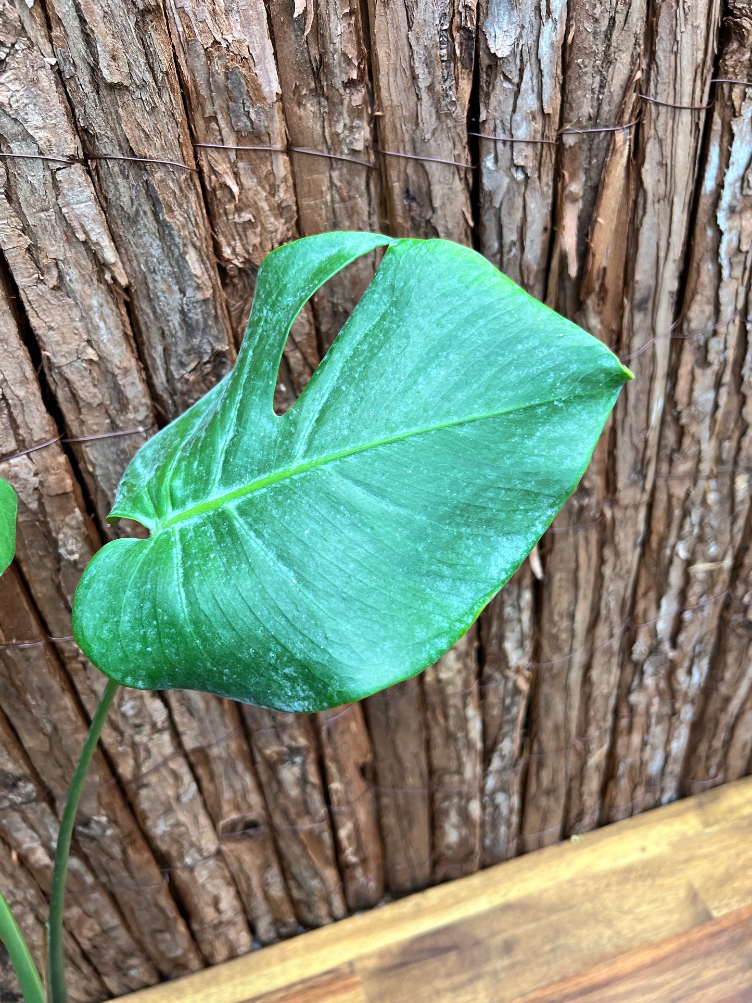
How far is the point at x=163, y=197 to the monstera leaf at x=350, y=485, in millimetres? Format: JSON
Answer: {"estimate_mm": 210}
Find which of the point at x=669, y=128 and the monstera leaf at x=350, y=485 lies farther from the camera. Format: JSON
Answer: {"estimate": "point at x=669, y=128"}
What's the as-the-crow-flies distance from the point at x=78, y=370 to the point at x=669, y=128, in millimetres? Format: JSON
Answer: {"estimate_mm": 372}
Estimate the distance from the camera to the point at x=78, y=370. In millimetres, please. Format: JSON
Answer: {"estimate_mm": 483}
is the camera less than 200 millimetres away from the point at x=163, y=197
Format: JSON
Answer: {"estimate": false}
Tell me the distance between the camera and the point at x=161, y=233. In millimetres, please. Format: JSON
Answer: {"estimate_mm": 466}
